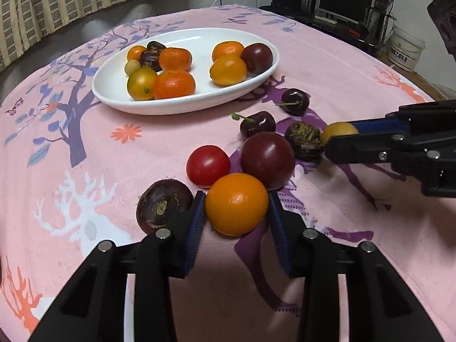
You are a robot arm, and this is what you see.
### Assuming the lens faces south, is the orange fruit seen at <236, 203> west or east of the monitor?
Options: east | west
east

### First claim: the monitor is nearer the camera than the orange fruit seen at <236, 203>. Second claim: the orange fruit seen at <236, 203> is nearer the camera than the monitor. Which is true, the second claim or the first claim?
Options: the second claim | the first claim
the second claim

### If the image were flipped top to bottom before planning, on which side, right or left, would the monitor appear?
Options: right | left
right

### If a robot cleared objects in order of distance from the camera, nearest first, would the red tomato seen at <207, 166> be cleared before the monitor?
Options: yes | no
yes

